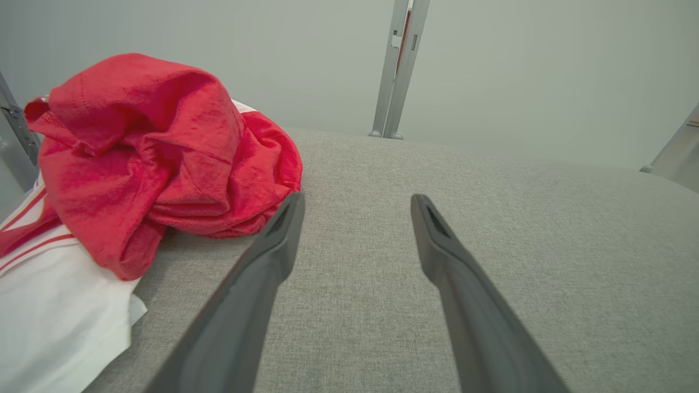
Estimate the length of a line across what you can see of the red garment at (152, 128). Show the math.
Actual size ≈ 13.5 cm
Edges: (124, 54), (192, 233)
Apparent size = √((192 − 124)² + (233 − 54)²) = 191 px
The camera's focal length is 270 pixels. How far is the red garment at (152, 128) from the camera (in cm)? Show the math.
Depth = focal length × actual size / apparent size = 270 × 13.5 / 191 = 19.1 cm
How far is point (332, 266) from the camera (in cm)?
22.0
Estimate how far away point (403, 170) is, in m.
0.354
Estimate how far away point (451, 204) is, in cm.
30.2
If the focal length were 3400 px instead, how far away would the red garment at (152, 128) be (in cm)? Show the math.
Depth = focal length × actual size / apparent size = 3400 × 13.5 / 191 = 240.3 cm
